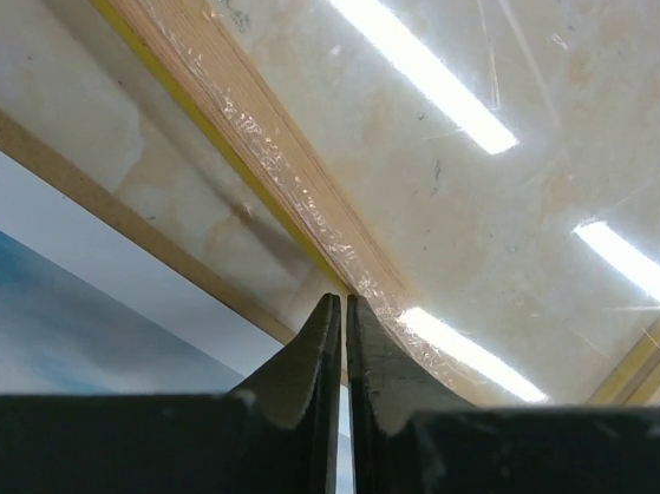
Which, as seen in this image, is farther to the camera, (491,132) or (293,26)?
(491,132)

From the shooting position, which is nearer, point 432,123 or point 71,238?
point 71,238

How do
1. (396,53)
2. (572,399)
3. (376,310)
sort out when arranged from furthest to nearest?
(572,399)
(376,310)
(396,53)

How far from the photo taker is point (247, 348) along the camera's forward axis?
0.153 meters

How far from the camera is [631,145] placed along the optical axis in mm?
215

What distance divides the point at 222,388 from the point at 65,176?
7.4 cm

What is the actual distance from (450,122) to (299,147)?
0.056 meters

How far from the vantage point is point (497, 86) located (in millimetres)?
173

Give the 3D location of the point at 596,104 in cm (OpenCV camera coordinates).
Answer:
(10.6, -5.7, 19.7)

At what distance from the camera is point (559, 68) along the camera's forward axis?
0.600 feet

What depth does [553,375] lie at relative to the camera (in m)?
0.241

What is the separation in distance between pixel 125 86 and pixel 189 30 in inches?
0.80

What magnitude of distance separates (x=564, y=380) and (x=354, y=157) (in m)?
0.170

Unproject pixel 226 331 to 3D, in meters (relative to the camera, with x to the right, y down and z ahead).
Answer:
(-0.030, 0.024, 0.148)

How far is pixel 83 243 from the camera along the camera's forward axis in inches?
4.84

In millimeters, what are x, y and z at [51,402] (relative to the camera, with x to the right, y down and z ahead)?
(-19, 10, 34)

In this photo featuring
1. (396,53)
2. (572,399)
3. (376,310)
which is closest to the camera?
(396,53)

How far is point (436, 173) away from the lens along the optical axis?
172mm

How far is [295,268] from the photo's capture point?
0.159m

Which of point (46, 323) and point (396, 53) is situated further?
point (396, 53)

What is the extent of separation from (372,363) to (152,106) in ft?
0.271

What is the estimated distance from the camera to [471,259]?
19.2 centimetres

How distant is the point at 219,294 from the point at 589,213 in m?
0.162
